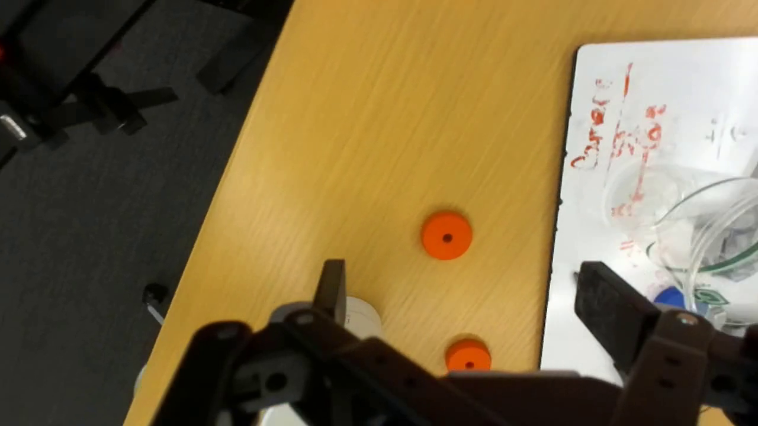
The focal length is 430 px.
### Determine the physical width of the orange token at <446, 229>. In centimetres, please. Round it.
It measures about 4 cm.

